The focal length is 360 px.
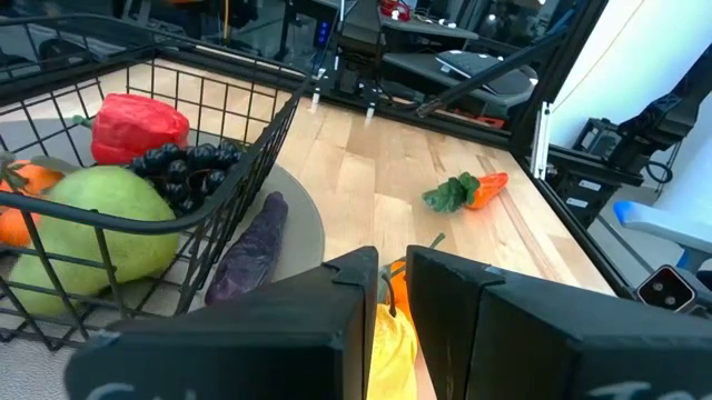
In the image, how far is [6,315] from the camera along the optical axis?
0.705ft

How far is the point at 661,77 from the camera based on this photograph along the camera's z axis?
7.775ft

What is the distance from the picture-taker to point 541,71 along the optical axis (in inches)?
24.46

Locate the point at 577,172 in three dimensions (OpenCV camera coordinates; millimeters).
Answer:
(432, -61, 705)

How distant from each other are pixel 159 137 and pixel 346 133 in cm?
31.3

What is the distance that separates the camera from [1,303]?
8.68 inches

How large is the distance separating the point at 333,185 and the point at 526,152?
17.22 inches

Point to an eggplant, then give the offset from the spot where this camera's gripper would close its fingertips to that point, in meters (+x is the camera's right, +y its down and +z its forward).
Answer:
(248, 247), offset (-0.089, 0.012, 0.147)

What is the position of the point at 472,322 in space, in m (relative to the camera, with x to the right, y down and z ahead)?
(0.020, 0.021, 0.064)

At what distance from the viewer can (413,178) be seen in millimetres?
514

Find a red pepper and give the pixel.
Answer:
(135, 126)

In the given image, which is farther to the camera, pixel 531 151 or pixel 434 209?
pixel 531 151

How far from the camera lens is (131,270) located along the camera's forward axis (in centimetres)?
22.5

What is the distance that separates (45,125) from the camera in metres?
0.368

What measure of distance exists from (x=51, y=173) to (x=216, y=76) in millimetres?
425

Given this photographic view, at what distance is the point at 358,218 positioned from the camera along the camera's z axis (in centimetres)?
40.2

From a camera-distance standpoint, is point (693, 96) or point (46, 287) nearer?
point (46, 287)

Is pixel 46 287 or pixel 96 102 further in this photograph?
pixel 96 102

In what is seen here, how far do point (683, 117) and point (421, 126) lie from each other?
46.3 centimetres
